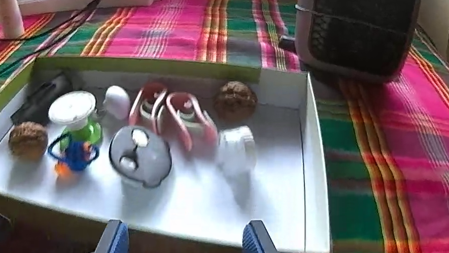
Scanning this photo from top to bottom, which do you reach first, the blue-and-orange toy at column 73, row 157 or the white-and-green toy at column 76, row 119?
Answer:
The white-and-green toy
In pixel coordinates where y counts downward from the top row, which of the white-and-green toy at column 76, row 119 or the grey heater has the smaller y value?
Answer:
The grey heater
To narrow the gap between the round grey lid and the grey heater by nudging only the grey heater, which side of the grey heater do you touch, left or right, in the camera's view?
Answer:
Right
In a pixel editor, which arrow, right or left, would you hold to drag a marker placed on the grey heater over to the round grey lid?
Answer:
Left
If a printer prints this photo starting from its bottom edge, which of the grey heater or the blue-and-orange toy at column 73, row 157 gets printed first?
Answer:
The blue-and-orange toy
